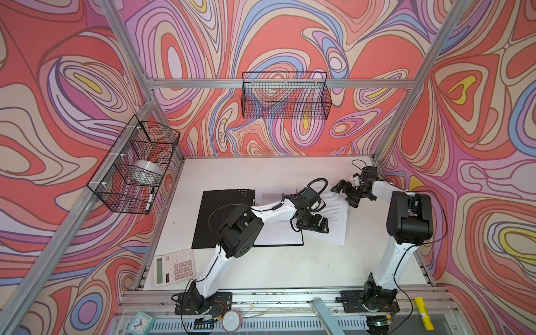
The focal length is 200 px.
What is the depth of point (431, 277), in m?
0.859
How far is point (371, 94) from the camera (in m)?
0.995
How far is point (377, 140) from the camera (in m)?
1.215
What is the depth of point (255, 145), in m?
1.220
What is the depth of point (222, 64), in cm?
88.3
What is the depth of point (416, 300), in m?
0.746
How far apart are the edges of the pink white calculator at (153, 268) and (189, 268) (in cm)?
13.3
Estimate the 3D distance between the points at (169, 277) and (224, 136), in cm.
73.4
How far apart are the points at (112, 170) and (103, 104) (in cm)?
22.9
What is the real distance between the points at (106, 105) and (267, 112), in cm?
66.4
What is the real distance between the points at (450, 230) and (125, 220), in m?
1.233
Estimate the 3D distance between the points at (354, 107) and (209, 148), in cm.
83.8
